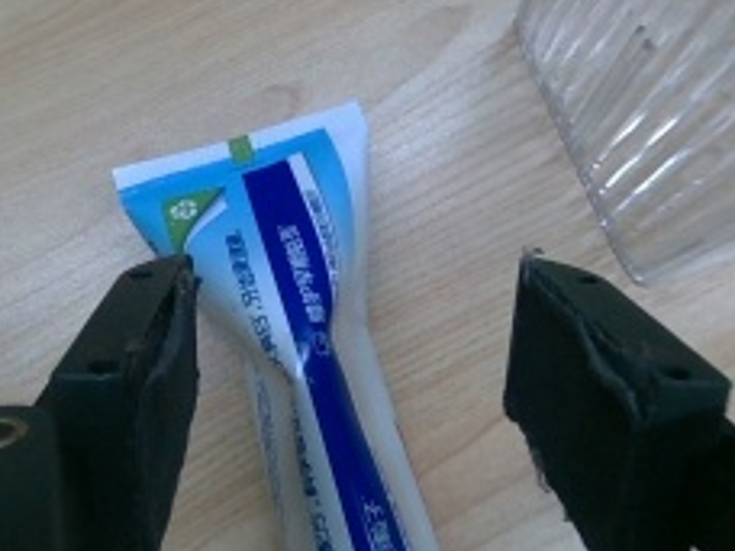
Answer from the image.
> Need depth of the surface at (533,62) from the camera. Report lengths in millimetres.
184
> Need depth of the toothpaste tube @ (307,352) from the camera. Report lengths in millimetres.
127
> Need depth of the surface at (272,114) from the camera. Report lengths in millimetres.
182
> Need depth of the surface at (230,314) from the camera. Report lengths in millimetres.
136
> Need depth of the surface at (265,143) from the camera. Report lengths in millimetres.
159
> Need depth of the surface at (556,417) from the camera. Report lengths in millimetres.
94
